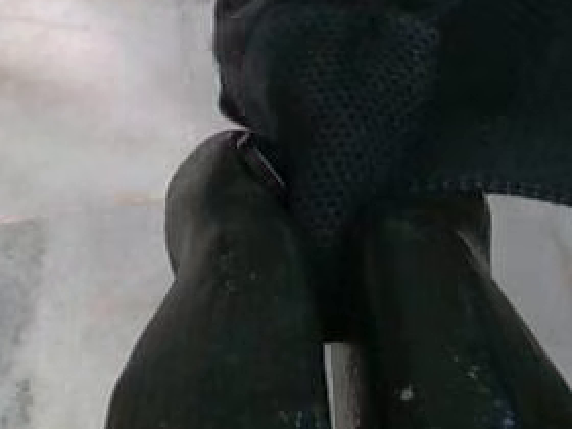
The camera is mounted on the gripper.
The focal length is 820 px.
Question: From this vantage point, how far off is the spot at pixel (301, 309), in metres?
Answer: 0.065m.

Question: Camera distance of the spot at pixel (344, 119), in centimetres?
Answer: 7.5cm.

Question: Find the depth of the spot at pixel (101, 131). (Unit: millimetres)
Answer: 698mm.

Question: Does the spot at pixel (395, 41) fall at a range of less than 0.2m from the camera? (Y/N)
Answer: Y.

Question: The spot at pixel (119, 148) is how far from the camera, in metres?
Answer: 0.697m.

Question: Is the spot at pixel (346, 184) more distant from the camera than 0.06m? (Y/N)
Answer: Y.

